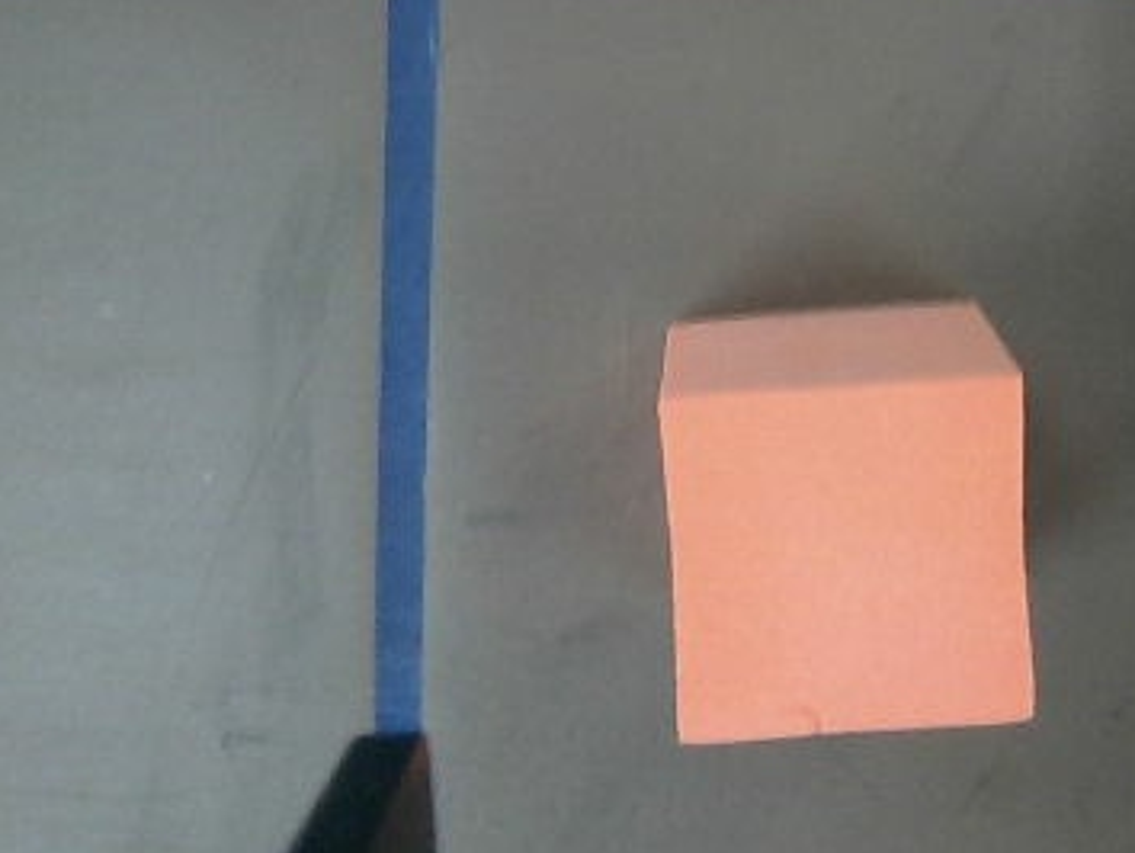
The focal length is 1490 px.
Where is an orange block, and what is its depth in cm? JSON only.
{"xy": [841, 444], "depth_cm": 23.9}
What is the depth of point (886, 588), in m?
0.243
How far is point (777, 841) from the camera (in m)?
0.312
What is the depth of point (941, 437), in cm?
23.9
